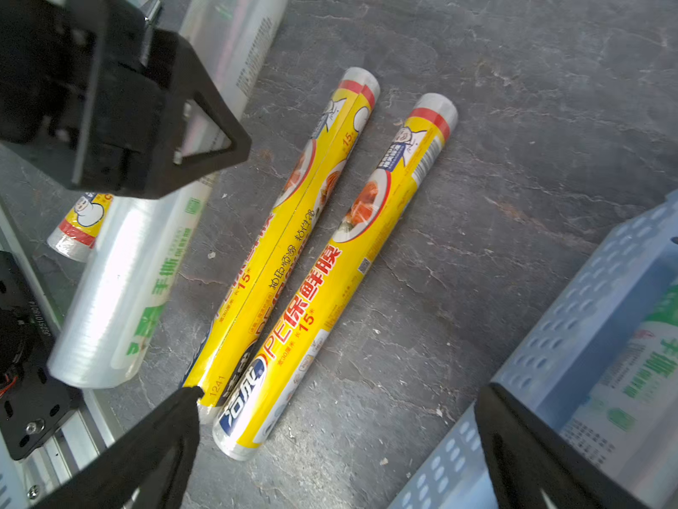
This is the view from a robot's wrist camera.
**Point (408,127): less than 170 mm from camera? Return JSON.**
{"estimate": false}

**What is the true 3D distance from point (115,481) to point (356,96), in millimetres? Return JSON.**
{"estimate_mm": 267}

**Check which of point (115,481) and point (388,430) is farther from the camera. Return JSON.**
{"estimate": "point (388,430)"}

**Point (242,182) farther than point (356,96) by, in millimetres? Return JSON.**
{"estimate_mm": 42}

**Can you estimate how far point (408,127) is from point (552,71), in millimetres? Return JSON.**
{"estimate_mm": 164}

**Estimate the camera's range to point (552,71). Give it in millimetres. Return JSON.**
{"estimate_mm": 272}

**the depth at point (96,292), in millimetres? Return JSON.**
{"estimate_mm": 158}

